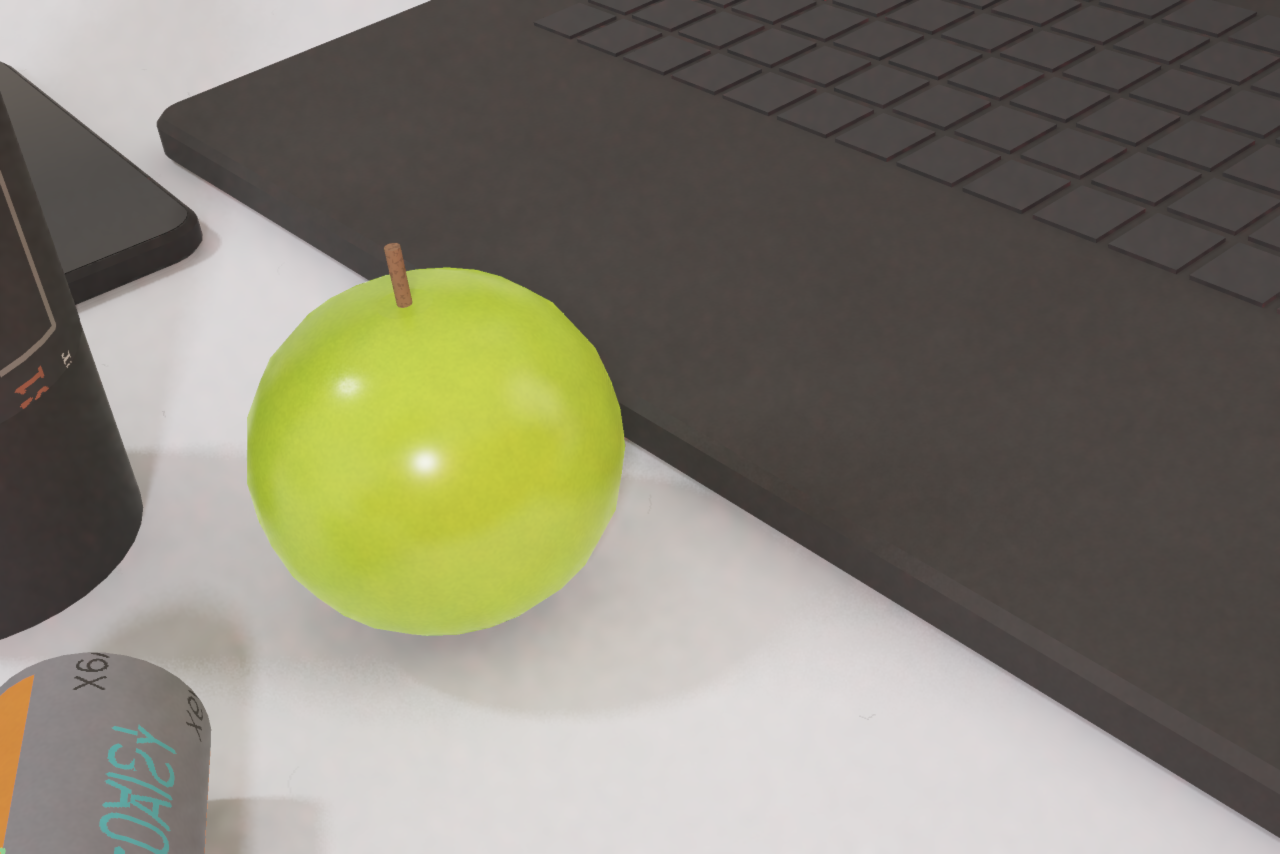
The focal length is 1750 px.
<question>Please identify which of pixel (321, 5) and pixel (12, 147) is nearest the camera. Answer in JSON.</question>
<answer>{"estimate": "pixel (12, 147)"}</answer>
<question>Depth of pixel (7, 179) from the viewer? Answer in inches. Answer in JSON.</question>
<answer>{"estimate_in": 11.1}</answer>
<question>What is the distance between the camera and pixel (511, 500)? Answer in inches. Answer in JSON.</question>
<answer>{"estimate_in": 10.3}</answer>
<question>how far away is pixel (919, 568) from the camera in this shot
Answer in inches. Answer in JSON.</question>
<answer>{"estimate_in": 10.9}</answer>
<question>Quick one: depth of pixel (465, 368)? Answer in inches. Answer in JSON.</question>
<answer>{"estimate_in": 10.3}</answer>
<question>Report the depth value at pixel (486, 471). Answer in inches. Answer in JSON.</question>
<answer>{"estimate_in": 10.2}</answer>
